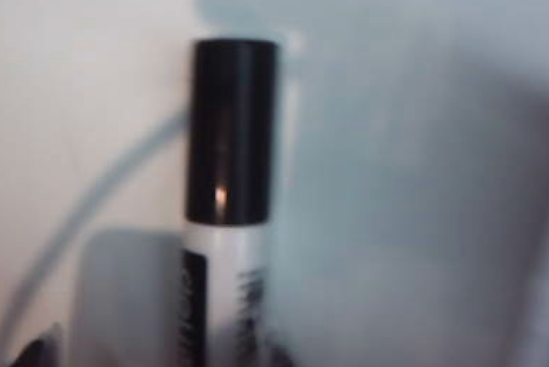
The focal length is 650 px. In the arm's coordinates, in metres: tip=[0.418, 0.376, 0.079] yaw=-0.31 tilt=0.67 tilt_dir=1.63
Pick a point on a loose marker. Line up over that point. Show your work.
Loose marker: at (228, 183)
Where the gripper would land: (194, 317)
Gap right in the image ≈ 0.006 m
Gap up in the image ≈ 0.023 m
Image right, in the arm's axes = (cos(yaw), sin(yaw)) = (cos(-0.31), sin(-0.31)) = (0.952, -0.305)
Image up, in the arm's axes = (-sin(yaw), cos(yaw)) = (0.305, 0.952)
Move = gap right · image right + gap up · image up = 0.006 · (0.952, -0.305) + 0.023 · (0.305, 0.952) = (0.013, 0.020) m
Goal = tip + move = (0.418, 0.376) + (0.013, 0.020) = (0.431, 0.396) m
Distance to move = √(0.013² + 0.020²) = 0.024 m
Lined up before moving (within 0.02 m)? 0.024 ≥ 0.02, so no
